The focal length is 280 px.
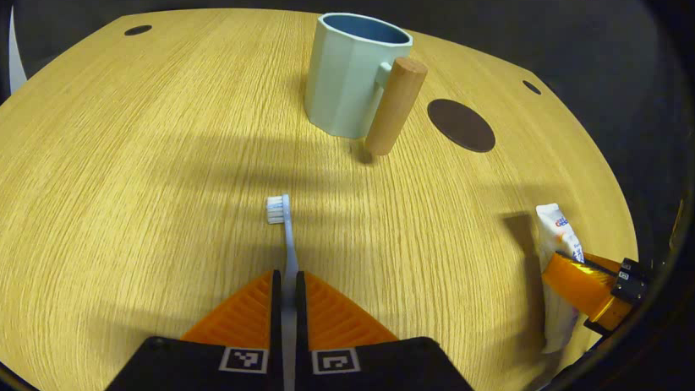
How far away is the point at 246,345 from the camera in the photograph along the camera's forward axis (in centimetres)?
7.8

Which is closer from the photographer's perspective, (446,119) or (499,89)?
(446,119)

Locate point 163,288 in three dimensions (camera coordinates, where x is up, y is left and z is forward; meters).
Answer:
(-0.071, 0.109, 0.132)

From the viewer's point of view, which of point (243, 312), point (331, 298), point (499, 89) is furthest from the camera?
point (499, 89)

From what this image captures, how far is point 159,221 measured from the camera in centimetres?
15.4

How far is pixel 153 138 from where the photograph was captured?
0.623 feet

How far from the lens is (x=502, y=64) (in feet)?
1.782

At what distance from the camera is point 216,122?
0.714ft

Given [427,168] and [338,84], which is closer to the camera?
[338,84]

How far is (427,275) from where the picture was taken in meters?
0.185

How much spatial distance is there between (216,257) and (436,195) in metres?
0.182

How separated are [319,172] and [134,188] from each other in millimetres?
149

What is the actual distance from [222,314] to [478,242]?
201 mm

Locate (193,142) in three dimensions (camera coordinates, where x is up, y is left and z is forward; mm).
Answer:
(50, 130, 199)

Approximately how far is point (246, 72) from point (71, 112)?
0.230m

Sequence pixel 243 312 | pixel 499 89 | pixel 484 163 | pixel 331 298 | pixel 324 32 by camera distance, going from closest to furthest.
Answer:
1. pixel 243 312
2. pixel 331 298
3. pixel 324 32
4. pixel 484 163
5. pixel 499 89

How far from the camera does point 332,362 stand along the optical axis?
0.070 meters

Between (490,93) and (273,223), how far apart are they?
437 mm

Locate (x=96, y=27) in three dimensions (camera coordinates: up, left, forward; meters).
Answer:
(0.458, 0.584, 0.307)

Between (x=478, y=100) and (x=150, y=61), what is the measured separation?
19.28 inches

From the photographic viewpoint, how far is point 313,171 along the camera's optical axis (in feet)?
0.696

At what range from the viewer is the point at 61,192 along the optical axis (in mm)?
130
